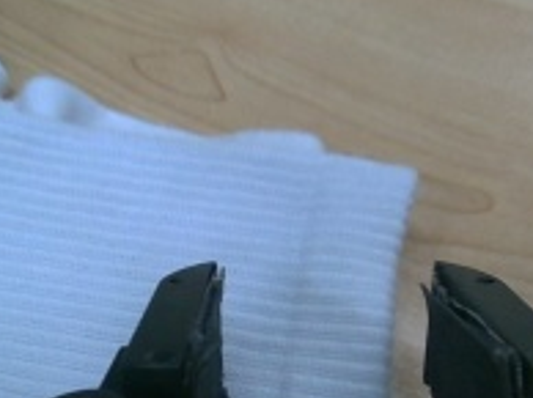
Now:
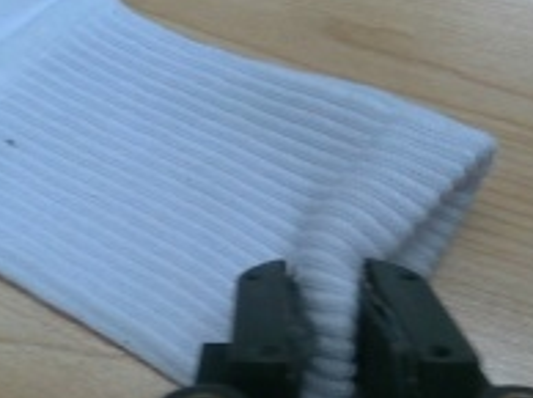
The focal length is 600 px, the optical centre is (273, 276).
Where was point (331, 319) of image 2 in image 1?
moved
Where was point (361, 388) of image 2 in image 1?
on the gripper
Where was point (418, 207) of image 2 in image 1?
moved
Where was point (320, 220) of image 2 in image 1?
moved
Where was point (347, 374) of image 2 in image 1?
moved
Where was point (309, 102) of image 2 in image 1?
moved
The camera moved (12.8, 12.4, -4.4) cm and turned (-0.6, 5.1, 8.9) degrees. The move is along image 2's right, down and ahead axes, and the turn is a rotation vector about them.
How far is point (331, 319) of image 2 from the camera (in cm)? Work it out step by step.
Match in image 1: it moved, so can't triangulate
Depth by eye ≈ 9.2 cm
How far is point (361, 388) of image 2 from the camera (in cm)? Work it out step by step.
Match in image 1: it moves with the camera, so can't triangulate
Depth by eye ≈ 9.1 cm
